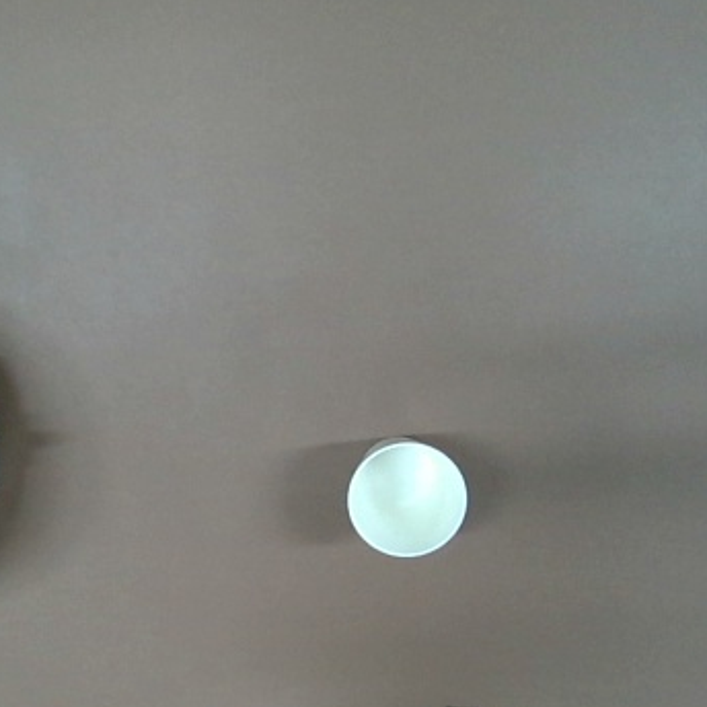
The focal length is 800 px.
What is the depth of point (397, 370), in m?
0.588
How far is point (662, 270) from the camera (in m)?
0.565
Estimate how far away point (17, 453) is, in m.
0.616
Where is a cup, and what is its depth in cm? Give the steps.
Pixel: (407, 496)
Edges: (348, 498), (467, 498)
Span in pixels = 467 - 348 = 119 px
Real span ≈ 7.7 cm
Distance = focal length * real span / span in pixels = 800 * 7.7 / 119 = 51.8 cm
